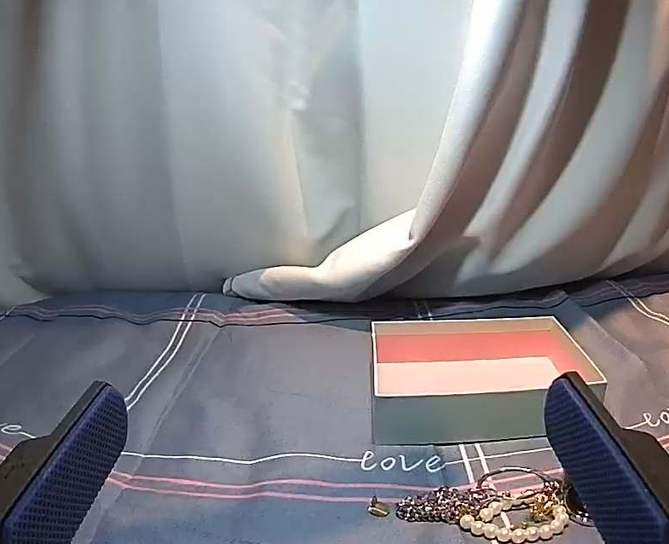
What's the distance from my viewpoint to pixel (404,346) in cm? 55.2cm
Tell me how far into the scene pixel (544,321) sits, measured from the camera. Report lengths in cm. 53.5cm
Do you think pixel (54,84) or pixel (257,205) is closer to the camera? pixel (54,84)
